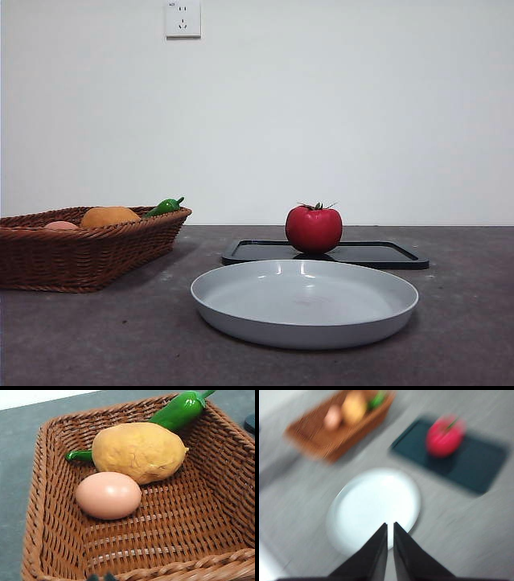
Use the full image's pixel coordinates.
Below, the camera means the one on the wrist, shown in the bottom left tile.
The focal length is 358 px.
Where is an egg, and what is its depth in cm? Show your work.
Location: (109, 495)
Opposite edges: (75, 496), (140, 496)
Apparent size = 140 - 75 = 65 px
Real size ≈ 5.9 cm
Distance = focal length × real size / apparent size = 358 × 5.9 / 65 = 32.5 cm
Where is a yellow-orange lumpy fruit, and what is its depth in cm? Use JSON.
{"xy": [139, 450], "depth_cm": 33.9}
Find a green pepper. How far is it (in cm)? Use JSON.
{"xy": [179, 410], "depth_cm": 38.7}
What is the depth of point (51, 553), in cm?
24.9
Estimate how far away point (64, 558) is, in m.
0.266
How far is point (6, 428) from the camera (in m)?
0.614
